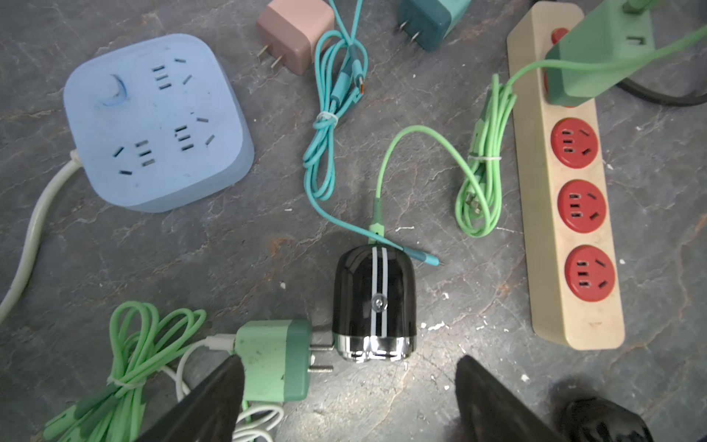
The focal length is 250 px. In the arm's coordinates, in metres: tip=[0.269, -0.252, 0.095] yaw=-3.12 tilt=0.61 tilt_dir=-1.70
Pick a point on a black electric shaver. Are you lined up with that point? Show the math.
Black electric shaver: pixel (373, 301)
Where the gripper would land if lowered vertically: (341, 323)
Gap right in the picture ≈ 0.021 m
Gap up in the picture ≈ 0.012 m
Picture right, in the arm's axes = (cos(yaw), sin(yaw)) = (cos(-3.12), sin(-3.12)) = (-1.000, -0.022)
Picture up, in the arm's axes = (-sin(yaw), cos(yaw)) = (0.022, -1.000)
Move = gap right × picture right + gap up × picture up = 0.021 × (-1.000, -0.022) + 0.012 × (0.022, -1.000) = (-0.021, -0.012) m
Goal = tip + move = (0.269, -0.252) + (-0.021, -0.012) = (0.248, -0.264) m
Distance to move = √((-0.021)² + (-0.012)²) = 0.024 m
Lined up (within 0.02 m)? 0.024 ≥ 0.02, so no
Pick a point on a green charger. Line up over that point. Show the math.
Green charger: pixel (596, 58)
Where the gripper would land if lowered vertically: (341, 323)
Gap right in the picture ≈ 0.154 m
Gap up in the picture ≈ 0.150 m
Picture right, in the arm's axes = (cos(yaw), sin(yaw)) = (cos(-3.12), sin(-3.12)) = (-1.000, -0.022)
Picture up, in the arm's axes = (-sin(yaw), cos(yaw)) = (0.022, -1.000)
Move = gap right × picture right + gap up × picture up = 0.154 × (-1.000, -0.022) + 0.150 × (0.022, -1.000) = (-0.151, -0.153) m
Goal = tip + move = (0.269, -0.252) + (-0.151, -0.153) = (0.118, -0.405) m
Distance to move = √((-0.151)² + (-0.153)²) = 0.215 m
Lined up before the move (within 0.02 m)? 0.215 ≥ 0.02, so no
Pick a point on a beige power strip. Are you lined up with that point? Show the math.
Beige power strip: pixel (540, 238)
Where the gripper would land if lowered vertically: (341, 323)
Gap right in the picture ≈ 0.154 m
Gap up in the picture ≈ 0.051 m
Picture right, in the arm's axes = (cos(yaw), sin(yaw)) = (cos(-3.12), sin(-3.12)) = (-1.000, -0.022)
Picture up, in the arm's axes = (-sin(yaw), cos(yaw)) = (0.022, -1.000)
Move = gap right × picture right + gap up × picture up = 0.154 × (-1.000, -0.022) + 0.051 × (0.022, -1.000) = (-0.153, -0.054) m
Goal = tip + move = (0.269, -0.252) + (-0.153, -0.054) = (0.116, -0.306) m
Distance to move = √((-0.153)² + (-0.054)²) = 0.162 m
Lined up (within 0.02 m)? 0.162 ≥ 0.02, so no
